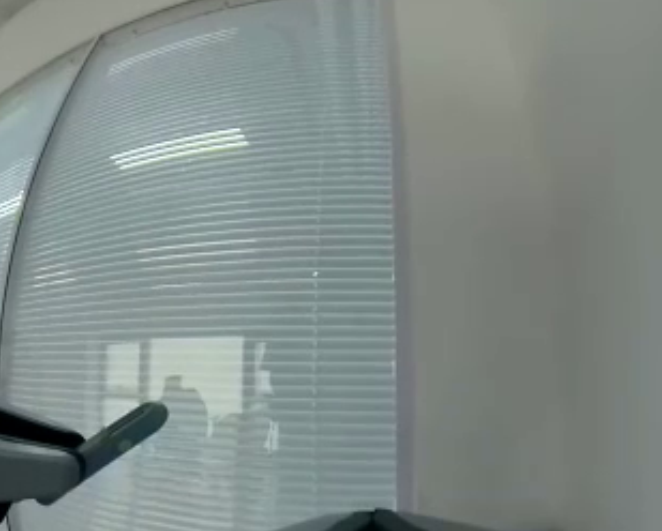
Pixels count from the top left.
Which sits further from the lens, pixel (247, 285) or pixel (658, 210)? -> That's pixel (247, 285).
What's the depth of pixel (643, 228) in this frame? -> 29.9 cm.
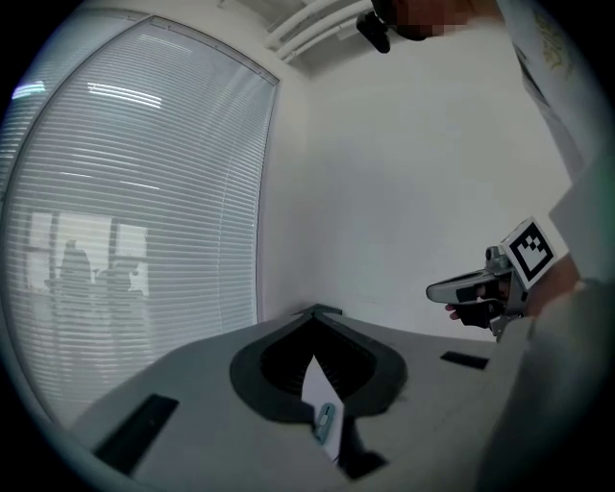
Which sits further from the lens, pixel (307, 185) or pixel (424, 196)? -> That's pixel (307, 185).
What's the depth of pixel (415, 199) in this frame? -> 48.4 cm.
